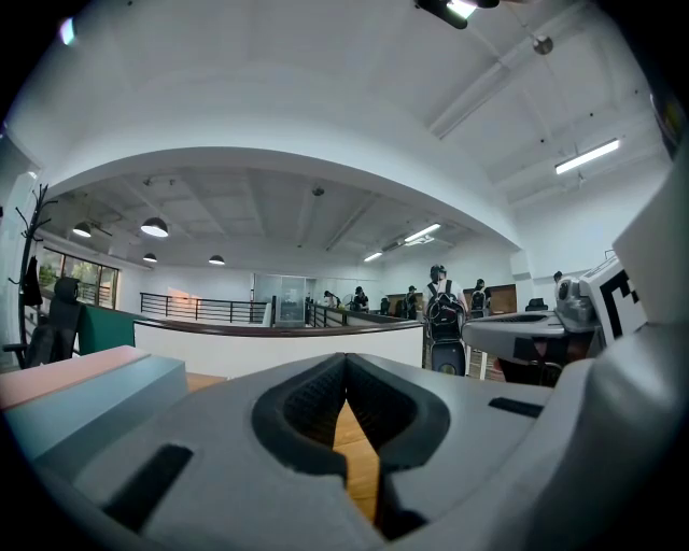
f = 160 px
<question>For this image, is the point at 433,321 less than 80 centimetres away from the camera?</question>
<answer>No.</answer>
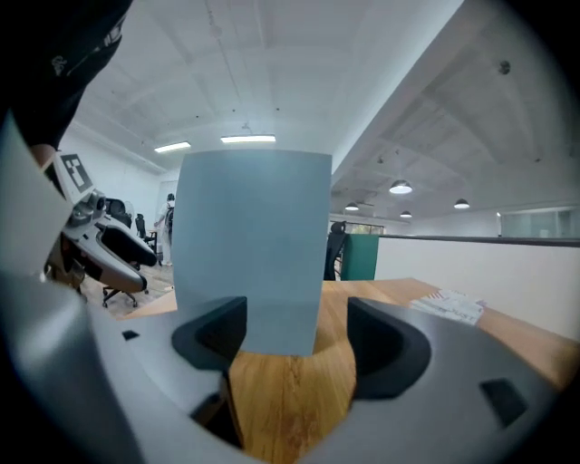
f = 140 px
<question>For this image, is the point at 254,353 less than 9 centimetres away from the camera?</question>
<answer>No.</answer>
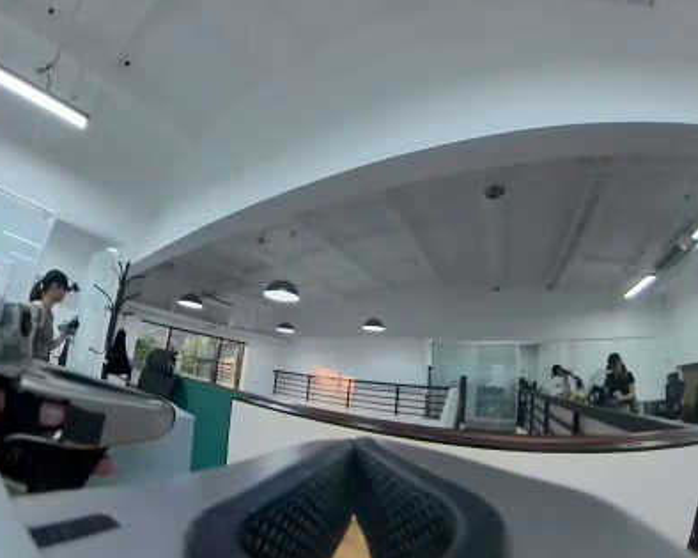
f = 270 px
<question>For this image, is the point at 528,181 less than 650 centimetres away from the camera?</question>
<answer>Yes.</answer>
